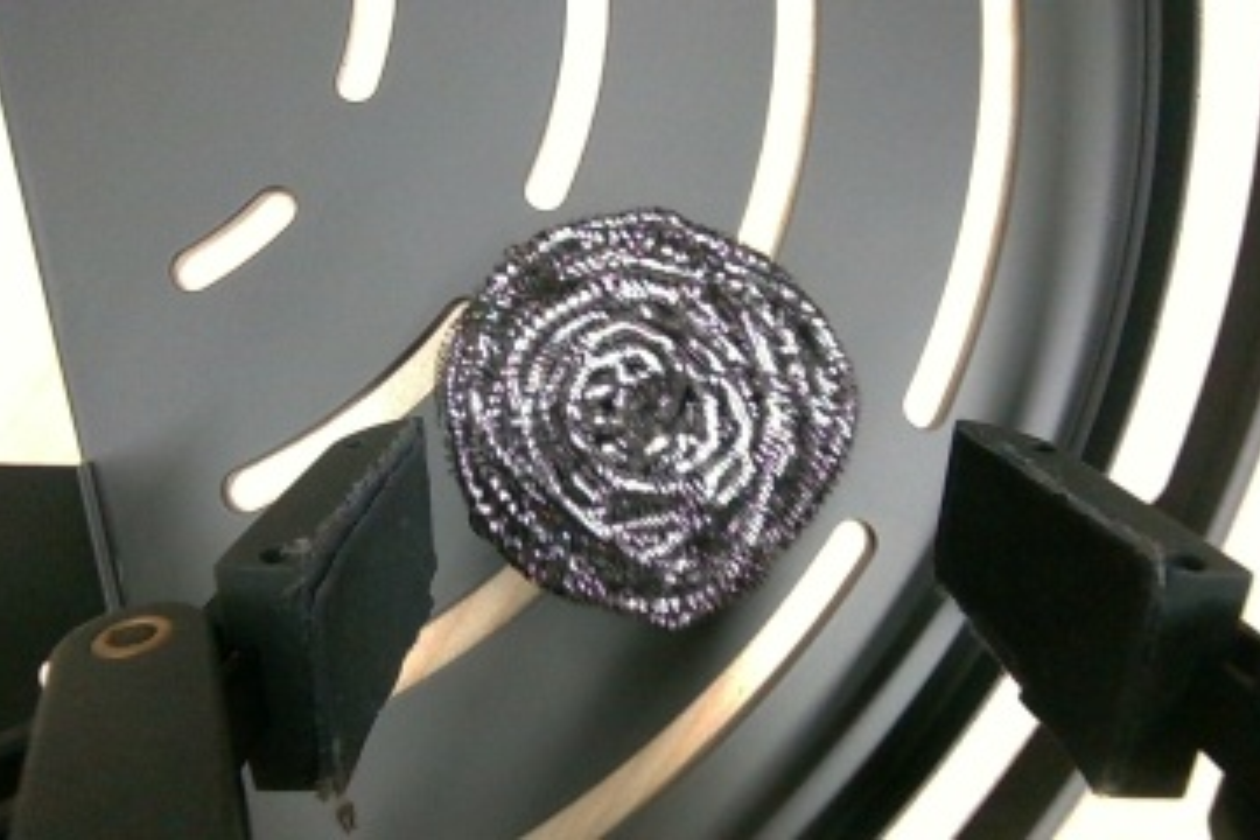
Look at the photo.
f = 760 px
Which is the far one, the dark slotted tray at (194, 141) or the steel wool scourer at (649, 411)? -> It would be the dark slotted tray.
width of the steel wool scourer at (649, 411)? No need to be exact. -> I'd estimate 6 cm.
